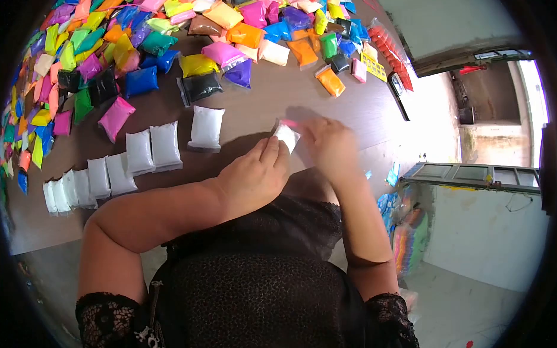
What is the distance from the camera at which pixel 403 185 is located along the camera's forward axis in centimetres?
155.4

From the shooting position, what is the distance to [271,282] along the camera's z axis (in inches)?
7.75

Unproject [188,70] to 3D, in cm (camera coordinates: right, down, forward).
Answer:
(-14.6, -16.6, 23.6)

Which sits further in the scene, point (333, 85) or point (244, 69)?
point (333, 85)

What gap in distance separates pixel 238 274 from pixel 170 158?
19.3 cm

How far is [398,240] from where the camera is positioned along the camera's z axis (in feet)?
4.937

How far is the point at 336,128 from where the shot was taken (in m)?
0.252

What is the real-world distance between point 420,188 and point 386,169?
2.035ft

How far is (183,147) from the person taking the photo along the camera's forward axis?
26.2 centimetres

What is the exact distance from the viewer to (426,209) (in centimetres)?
148.8

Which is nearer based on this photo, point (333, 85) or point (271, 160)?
point (271, 160)

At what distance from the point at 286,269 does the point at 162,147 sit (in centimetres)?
25.0

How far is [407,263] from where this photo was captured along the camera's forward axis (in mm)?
1440

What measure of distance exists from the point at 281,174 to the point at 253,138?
10.0cm

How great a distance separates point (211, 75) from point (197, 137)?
0.105 metres

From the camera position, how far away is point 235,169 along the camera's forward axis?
23.2 cm

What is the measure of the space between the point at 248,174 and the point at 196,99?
0.153 metres

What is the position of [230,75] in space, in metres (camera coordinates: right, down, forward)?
(-0.081, -0.167, 0.270)

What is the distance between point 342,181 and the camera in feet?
0.859

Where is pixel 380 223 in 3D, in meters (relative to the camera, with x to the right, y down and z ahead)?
(0.178, 0.088, 0.276)
